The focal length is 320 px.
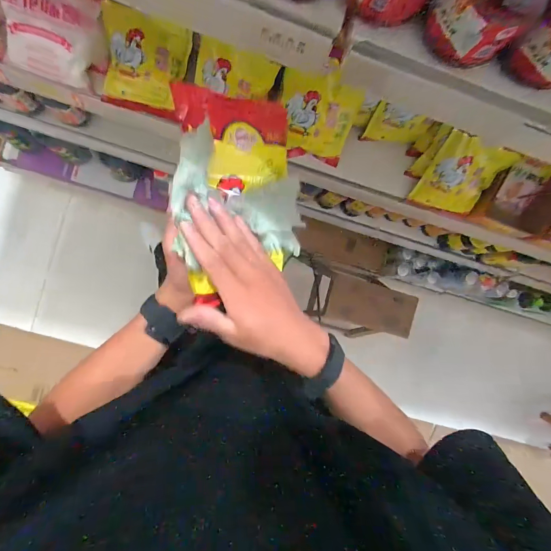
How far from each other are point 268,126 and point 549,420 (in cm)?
242.3

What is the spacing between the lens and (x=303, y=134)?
609 millimetres

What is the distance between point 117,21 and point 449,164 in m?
0.642

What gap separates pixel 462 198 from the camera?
69.5 centimetres

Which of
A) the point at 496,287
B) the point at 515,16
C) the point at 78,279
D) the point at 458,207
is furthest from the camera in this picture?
the point at 78,279

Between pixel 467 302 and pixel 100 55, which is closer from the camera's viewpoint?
pixel 100 55

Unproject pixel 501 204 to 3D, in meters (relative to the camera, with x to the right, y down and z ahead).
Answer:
(0.601, -0.189, 0.882)

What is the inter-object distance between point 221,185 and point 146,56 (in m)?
0.416

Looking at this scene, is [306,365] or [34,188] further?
[34,188]

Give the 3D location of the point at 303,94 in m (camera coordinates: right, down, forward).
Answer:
(0.047, -0.317, 0.569)

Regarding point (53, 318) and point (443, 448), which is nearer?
point (443, 448)

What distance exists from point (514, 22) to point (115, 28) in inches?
22.54

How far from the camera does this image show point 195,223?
290 millimetres

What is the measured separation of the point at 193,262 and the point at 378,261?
1.150 meters

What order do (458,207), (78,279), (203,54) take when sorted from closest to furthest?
1. (203,54)
2. (458,207)
3. (78,279)

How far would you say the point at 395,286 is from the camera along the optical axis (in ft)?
4.844

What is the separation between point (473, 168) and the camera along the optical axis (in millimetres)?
637

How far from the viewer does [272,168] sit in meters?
0.340

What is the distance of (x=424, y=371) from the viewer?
5.835ft

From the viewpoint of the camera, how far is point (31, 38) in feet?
1.710

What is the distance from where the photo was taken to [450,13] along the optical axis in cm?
28.3

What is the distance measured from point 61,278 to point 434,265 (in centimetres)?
154.7

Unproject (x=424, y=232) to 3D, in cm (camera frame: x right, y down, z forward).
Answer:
(48.2, -14.1, 106.3)
